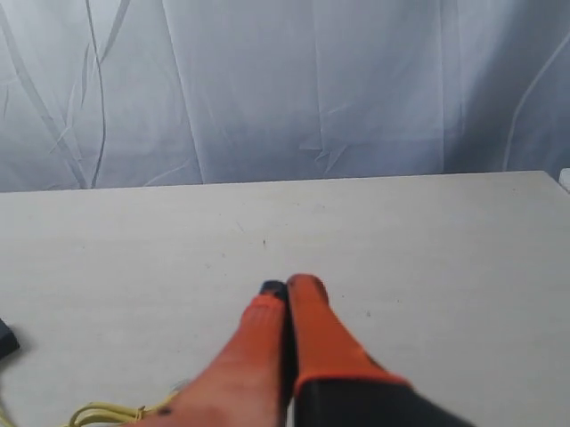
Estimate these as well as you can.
- For the log: distance between the spot at pixel column 546, row 82 and the spot at pixel column 288, row 265? Measure in centimetres.
- 55.8 centimetres
- For the log: distance between the spot at pixel column 292, row 306 and the spot at pixel column 402, row 372? Measure in centimetres.
- 35.1 centimetres
- For the log: distance between the spot at pixel column 43, row 174 and the spot at pixel column 60, row 87? Measure in centimetres.
- 20.9 centimetres
